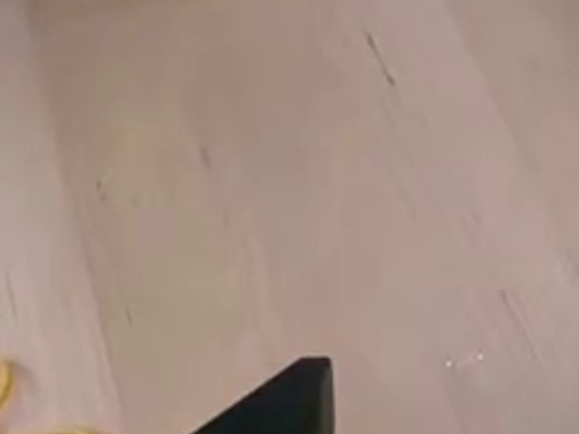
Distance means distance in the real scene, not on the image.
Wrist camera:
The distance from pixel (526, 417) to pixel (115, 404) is 12cm.
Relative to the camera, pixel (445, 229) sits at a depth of 24cm.
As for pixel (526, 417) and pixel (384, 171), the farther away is pixel (384, 171).
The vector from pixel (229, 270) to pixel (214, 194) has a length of 3cm.
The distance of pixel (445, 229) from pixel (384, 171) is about 3cm.
